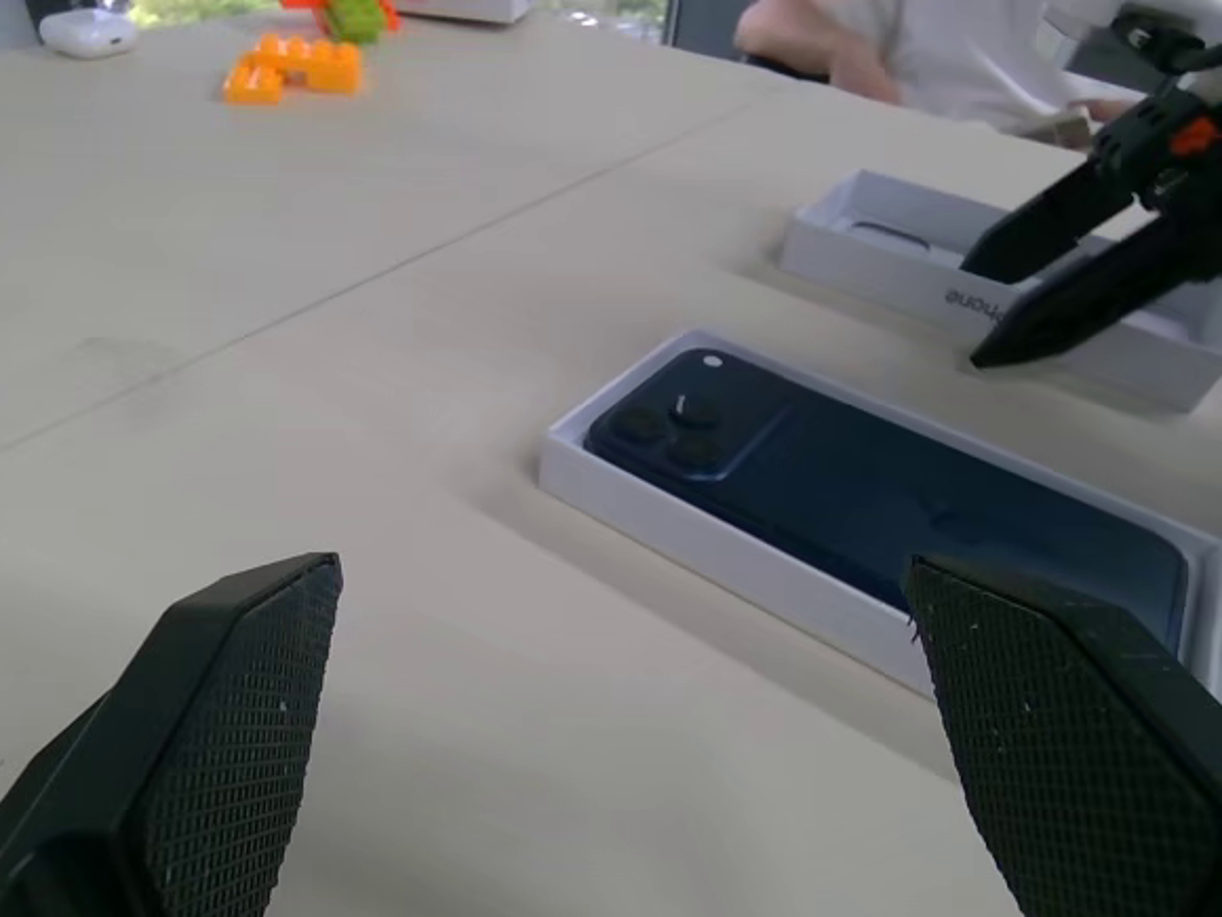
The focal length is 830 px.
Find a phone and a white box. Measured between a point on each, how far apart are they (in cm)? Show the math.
Phone: pixel (685, 431), depth ≈ 24.3 cm
White box: pixel (774, 580), depth ≈ 21.2 cm
Offset in the image plane ≈ 4.5 cm
Depth offset = 24.3 - 21.2 = 3.1 cm
Distance = sqrt(offset in the image plane^2 + depth offset^2) = sqrt(4.5^2 + 3.1^2) = 5.5 cm
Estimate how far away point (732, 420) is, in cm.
24.8
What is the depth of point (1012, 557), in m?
0.215
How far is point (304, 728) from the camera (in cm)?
8.8
